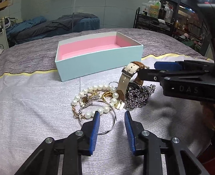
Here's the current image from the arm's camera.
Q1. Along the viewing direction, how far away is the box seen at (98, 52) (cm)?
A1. 19.2

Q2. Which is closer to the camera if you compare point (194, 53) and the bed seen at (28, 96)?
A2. bed seen at (28, 96)

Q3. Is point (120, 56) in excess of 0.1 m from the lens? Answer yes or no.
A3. yes

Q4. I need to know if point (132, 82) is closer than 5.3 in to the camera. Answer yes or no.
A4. no

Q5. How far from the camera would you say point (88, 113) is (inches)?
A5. 5.6

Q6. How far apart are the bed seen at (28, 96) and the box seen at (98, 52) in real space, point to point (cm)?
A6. 16.4

